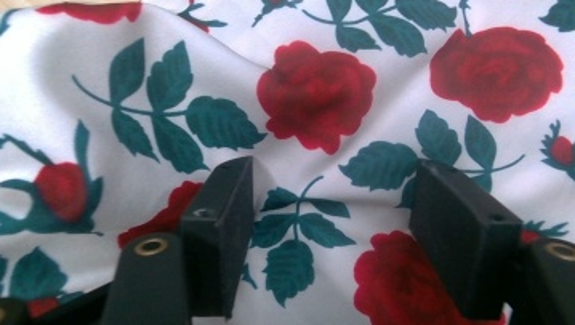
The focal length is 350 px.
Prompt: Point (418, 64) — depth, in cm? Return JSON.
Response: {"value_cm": 8.7}

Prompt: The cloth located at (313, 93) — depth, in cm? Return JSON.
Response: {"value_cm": 8.7}

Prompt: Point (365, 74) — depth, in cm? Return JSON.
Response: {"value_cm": 8.6}

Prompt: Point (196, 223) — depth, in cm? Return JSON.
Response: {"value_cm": 6.5}

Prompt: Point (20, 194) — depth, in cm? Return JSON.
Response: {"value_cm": 8.1}

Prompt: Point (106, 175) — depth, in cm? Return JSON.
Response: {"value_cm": 8.5}

